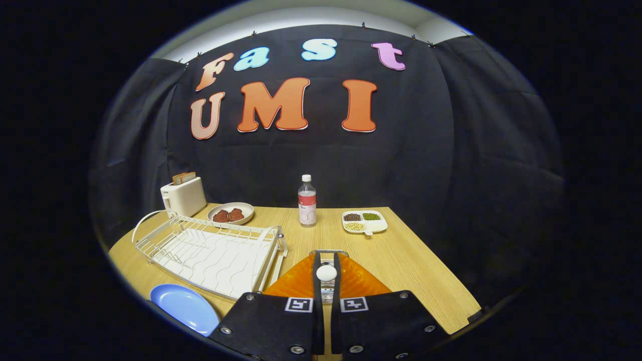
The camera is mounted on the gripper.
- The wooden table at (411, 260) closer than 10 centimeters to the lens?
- no
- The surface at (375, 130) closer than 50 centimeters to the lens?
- no
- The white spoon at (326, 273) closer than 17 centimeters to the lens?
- yes
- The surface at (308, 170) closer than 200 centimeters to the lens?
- yes
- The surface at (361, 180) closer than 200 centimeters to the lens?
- yes
